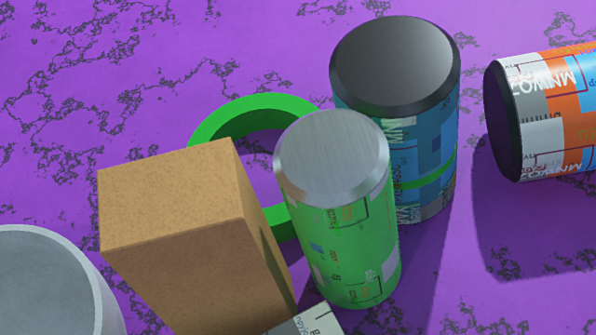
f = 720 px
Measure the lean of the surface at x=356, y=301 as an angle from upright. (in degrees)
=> 0
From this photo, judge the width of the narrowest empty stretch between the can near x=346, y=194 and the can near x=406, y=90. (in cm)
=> 0.8
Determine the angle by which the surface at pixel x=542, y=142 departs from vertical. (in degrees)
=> 32
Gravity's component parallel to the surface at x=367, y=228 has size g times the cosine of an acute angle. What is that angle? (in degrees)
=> 0
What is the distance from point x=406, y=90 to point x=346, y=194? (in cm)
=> 6.9
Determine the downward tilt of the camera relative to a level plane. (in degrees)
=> 57
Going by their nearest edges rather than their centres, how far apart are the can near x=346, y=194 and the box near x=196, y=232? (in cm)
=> 1.3
